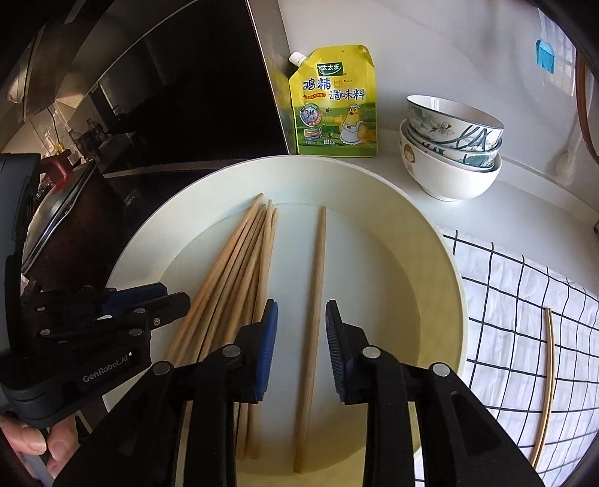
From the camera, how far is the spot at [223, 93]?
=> Around 251 millimeters.
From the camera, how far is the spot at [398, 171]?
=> Around 295 millimeters.
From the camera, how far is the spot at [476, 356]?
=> Around 149 millimeters.
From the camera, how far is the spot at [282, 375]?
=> Around 156 millimeters.
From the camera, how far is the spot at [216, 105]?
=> Around 271 millimeters.
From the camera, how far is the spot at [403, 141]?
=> Around 218 millimeters.
